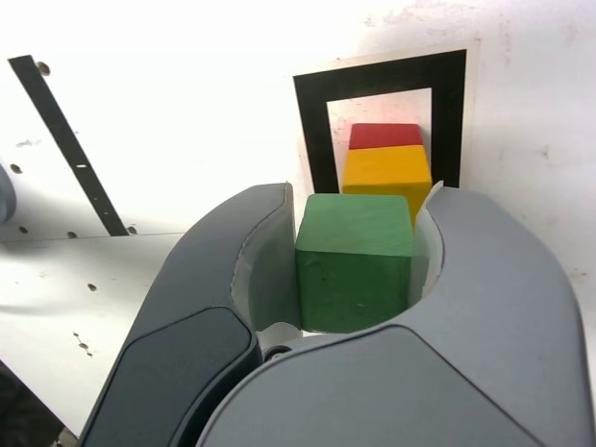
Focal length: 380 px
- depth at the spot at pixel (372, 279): 0.115 meters
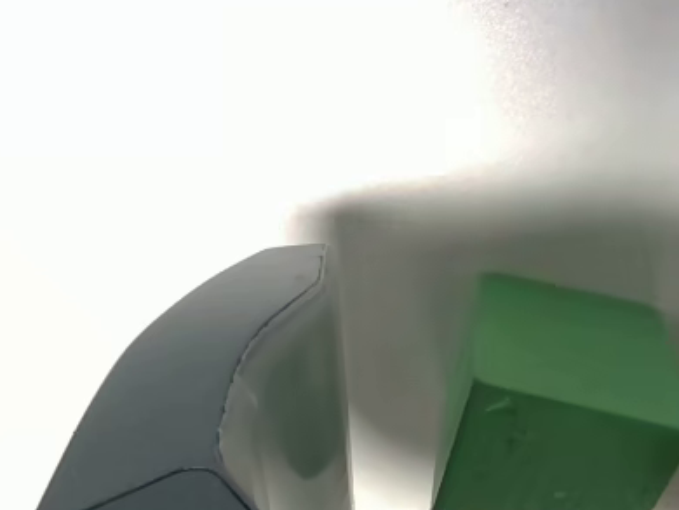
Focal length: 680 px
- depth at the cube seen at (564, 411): 0.118 meters
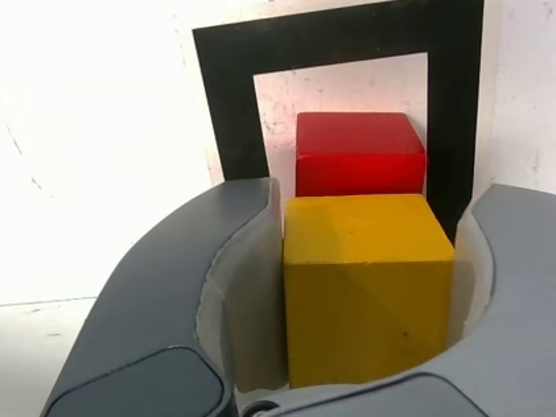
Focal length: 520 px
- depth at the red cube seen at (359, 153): 0.158 meters
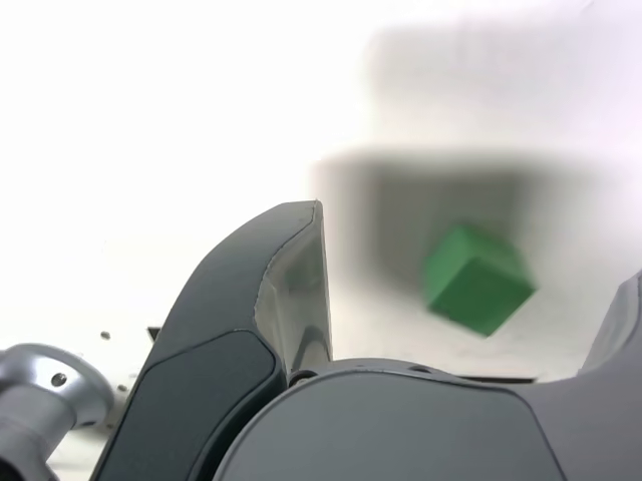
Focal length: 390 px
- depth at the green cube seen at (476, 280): 0.193 meters
